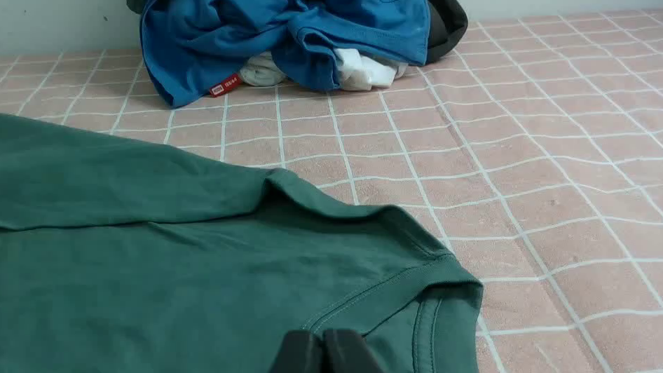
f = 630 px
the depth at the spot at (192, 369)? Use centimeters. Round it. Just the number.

31

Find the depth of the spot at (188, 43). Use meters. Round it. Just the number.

0.58

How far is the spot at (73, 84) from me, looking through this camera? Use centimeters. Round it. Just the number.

64

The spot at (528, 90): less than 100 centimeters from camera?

yes

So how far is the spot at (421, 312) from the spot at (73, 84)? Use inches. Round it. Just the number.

18

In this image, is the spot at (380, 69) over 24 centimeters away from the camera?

yes

